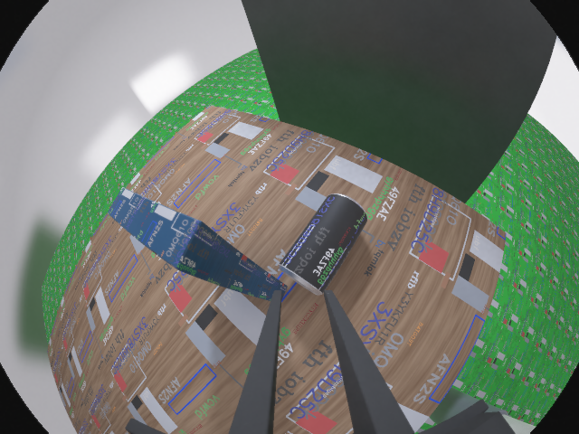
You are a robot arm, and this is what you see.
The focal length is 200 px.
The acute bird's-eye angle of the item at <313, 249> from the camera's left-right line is 54°.
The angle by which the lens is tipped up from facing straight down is 30°.
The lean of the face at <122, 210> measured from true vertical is 90°.
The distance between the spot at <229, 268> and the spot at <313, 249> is 116 mm.
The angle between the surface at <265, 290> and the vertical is 0°.
